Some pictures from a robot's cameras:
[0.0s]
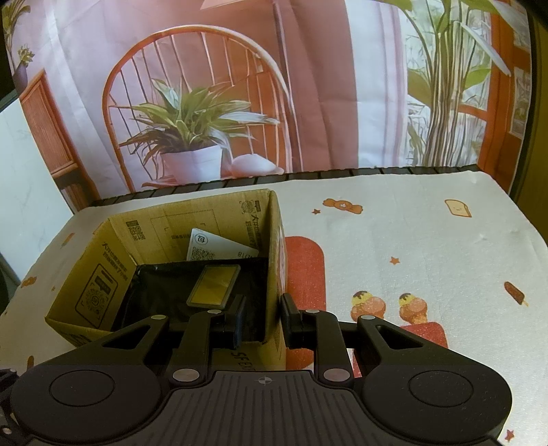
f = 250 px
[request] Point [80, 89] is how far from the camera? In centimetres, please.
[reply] 39.9 centimeters
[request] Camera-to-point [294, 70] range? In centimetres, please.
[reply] 35.3 centimeters
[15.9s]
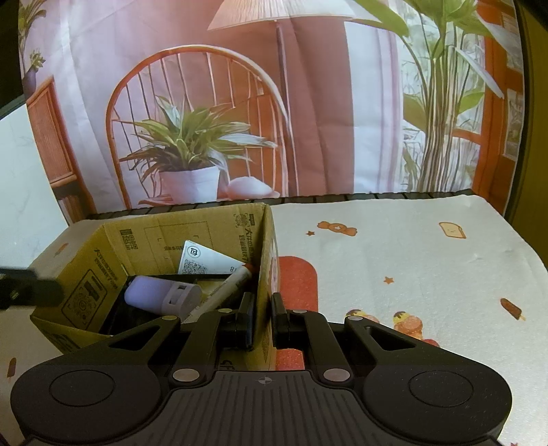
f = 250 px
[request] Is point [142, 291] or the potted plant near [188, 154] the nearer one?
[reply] point [142, 291]
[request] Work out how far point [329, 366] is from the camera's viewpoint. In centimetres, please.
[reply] 5.9 centimeters
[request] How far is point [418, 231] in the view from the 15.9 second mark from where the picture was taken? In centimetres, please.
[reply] 34.0 centimeters
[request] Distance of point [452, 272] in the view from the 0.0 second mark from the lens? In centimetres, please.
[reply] 24.1 centimeters
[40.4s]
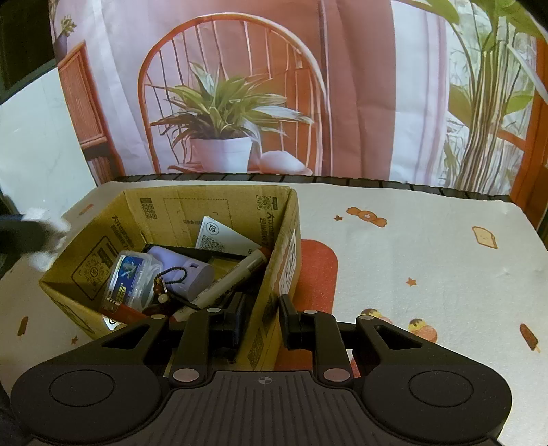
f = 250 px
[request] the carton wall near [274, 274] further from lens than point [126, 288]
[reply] no
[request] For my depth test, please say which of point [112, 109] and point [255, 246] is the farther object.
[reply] point [112, 109]
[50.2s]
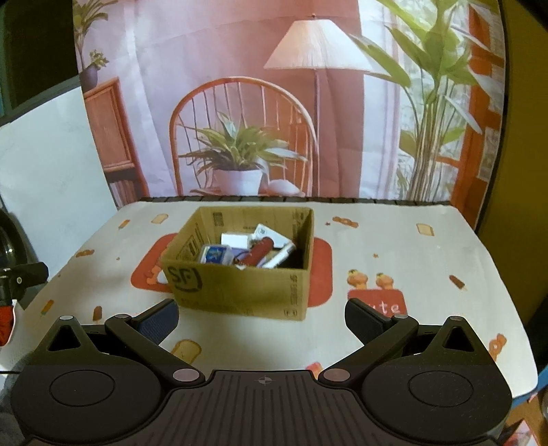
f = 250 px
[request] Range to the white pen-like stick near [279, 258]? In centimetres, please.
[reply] 42.0 centimeters
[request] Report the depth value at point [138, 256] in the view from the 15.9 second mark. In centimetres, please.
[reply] 26.5 centimeters
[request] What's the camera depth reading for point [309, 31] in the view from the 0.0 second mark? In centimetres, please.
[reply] 29.8 centimeters
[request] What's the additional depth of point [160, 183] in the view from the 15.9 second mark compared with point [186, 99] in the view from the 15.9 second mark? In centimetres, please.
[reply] 12.3 centimeters
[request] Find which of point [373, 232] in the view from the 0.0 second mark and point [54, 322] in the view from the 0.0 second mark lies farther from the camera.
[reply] point [373, 232] in the view from the 0.0 second mark
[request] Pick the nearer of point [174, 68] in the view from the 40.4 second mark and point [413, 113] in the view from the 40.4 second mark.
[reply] point [413, 113] in the view from the 40.4 second mark
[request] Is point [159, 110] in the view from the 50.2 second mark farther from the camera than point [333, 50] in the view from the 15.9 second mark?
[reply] yes
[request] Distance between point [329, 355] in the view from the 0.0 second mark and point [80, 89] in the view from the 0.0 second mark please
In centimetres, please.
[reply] 66.2 centimeters
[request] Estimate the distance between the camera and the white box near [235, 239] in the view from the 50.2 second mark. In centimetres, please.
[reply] 43.9 centimeters
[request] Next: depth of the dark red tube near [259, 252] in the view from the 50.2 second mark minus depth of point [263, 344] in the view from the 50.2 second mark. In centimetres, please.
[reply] 7.2 centimeters
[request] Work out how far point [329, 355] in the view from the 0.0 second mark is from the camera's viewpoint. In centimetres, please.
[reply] 6.5 centimeters
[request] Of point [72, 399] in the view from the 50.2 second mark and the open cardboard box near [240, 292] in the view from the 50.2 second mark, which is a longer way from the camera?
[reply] the open cardboard box near [240, 292] in the view from the 50.2 second mark
